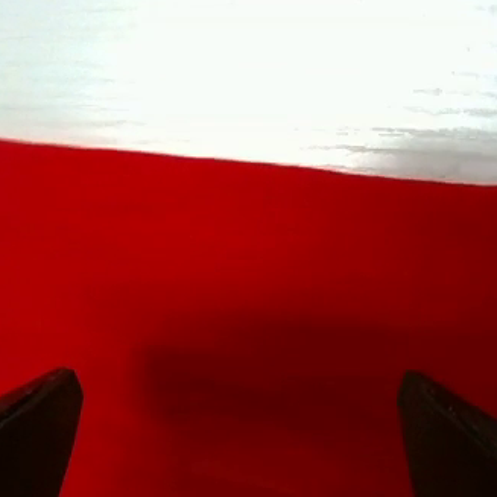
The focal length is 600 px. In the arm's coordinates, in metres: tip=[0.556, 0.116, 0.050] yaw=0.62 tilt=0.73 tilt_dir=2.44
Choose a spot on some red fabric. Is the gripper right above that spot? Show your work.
Red fabric: at (240, 312)
Going straight down, the gripper lands at: (261, 358)
Gap right in the picture ≈ -0.006 m
Gap up in the picture ≈ 0.014 m
Picture right, in the arm's axes = (cos(yaw), sin(yaw)) = (cos(0.62), sin(0.62)) = (0.814, 0.581)
Picture up, in the arm's axes = (-sin(yaw), cos(yaw)) = (-0.581, 0.814)
Move = gap right × picture right + gap up × picture up = -0.006 × (0.814, 0.581) + 0.014 × (-0.581, 0.814) = (-0.013, 0.008) m
Goal = tip + move = (0.556, 0.116) + (-0.013, 0.008) = (0.543, 0.124) m
Distance to move = √((-0.013)² + 0.008²) = 0.015 m
Lined up (within 0.02 m)? 0.015 < 0.02, so yes
